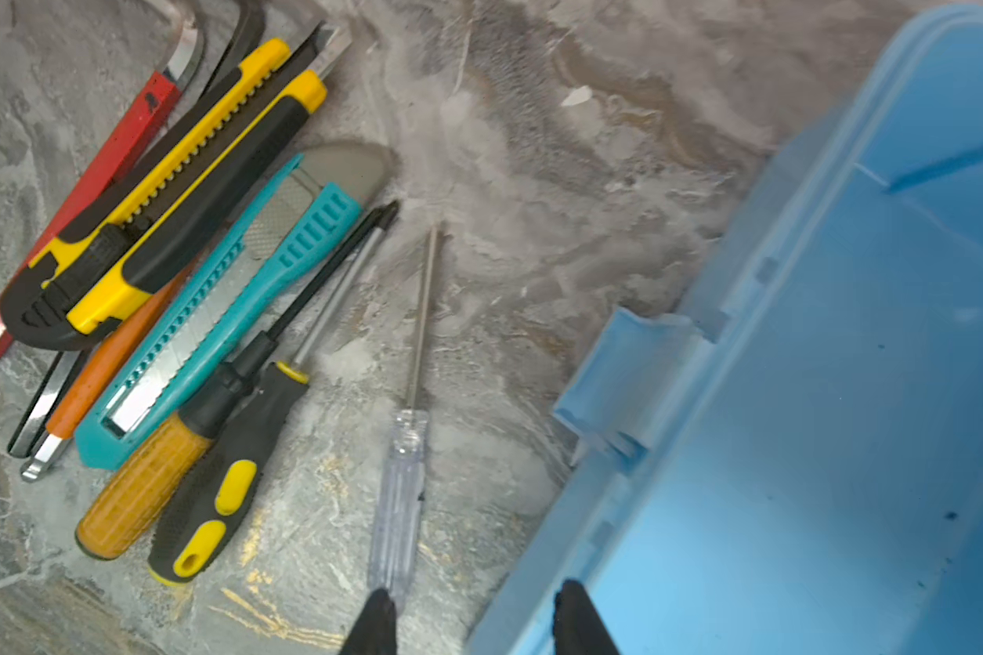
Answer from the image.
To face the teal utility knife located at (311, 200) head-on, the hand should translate 57 mm to the left and 34 mm up.
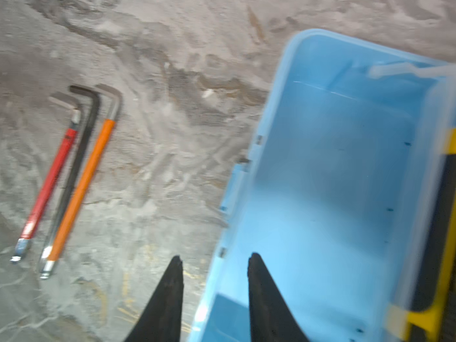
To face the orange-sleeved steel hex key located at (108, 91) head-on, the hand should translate 125 mm to the left and 19 mm up.
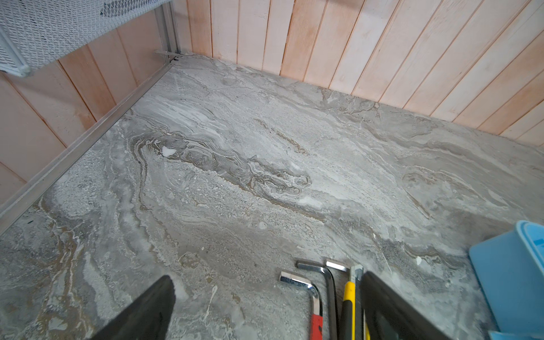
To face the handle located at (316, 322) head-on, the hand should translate 52 mm to the right and 125 mm down.
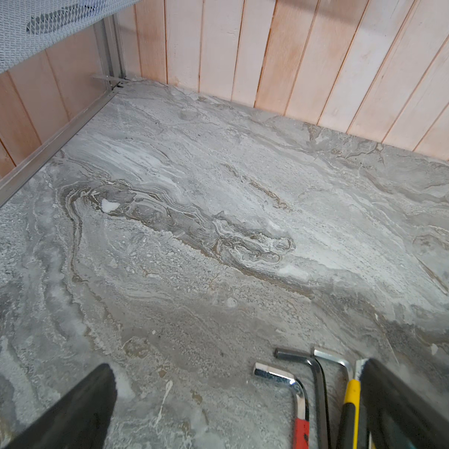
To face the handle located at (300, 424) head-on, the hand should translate 51 mm to the right and 130 mm down.
